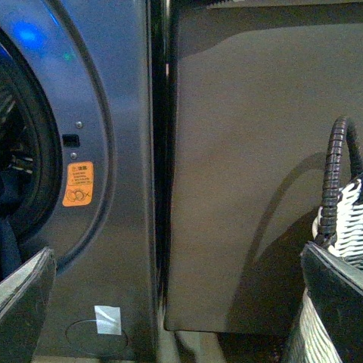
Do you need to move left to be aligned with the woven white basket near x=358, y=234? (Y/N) N
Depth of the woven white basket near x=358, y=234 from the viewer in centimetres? 37.7 centimeters
